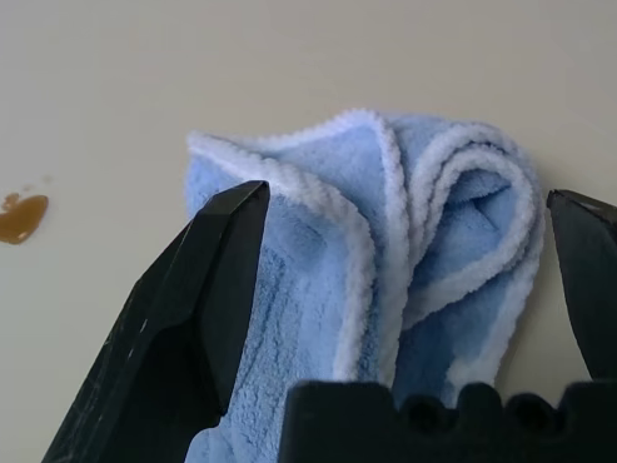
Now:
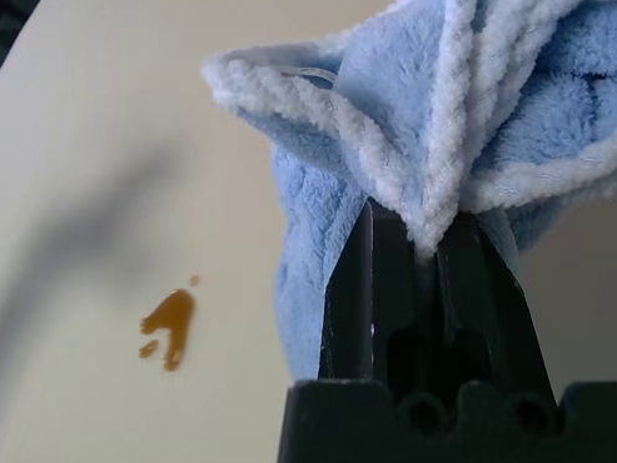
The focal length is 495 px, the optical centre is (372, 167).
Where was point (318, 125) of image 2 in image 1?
moved
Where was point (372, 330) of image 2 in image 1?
on the gripper
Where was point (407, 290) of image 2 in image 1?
on the gripper
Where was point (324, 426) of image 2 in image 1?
on the gripper
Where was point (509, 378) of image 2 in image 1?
on the gripper
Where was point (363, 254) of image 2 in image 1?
on the gripper
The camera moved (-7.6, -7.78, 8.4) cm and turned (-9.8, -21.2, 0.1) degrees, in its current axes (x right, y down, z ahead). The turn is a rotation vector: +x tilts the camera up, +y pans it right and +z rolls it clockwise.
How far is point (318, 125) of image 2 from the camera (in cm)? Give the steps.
Same point in image 1: it moved, so can't triangulate
Depth ≈ 10.6 cm
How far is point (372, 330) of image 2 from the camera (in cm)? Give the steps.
Same point in image 1: it moves with the camera, so can't triangulate
Depth ≈ 7.8 cm
